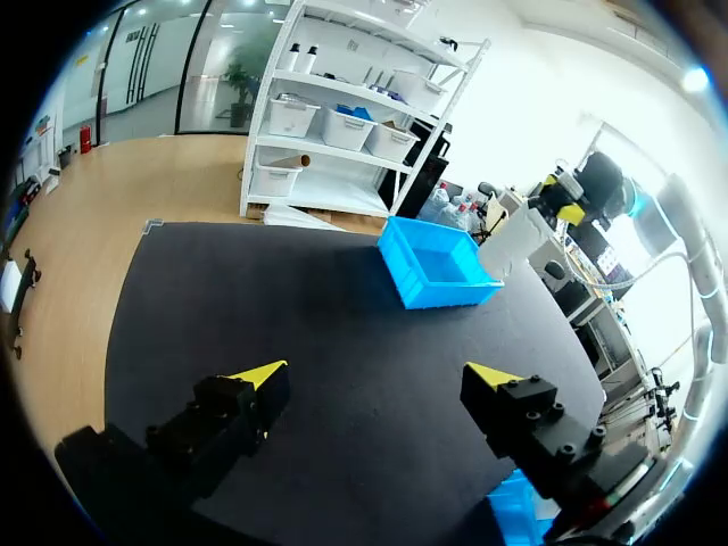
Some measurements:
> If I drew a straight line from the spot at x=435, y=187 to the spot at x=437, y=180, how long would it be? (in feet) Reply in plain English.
approx 0.6 feet
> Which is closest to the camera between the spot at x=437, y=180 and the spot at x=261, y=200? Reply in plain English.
That would be the spot at x=261, y=200.
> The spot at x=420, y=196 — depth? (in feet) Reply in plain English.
Somewhere near 6.1 feet.
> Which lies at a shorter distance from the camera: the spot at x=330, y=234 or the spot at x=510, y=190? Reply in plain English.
The spot at x=330, y=234 is nearer the lens.
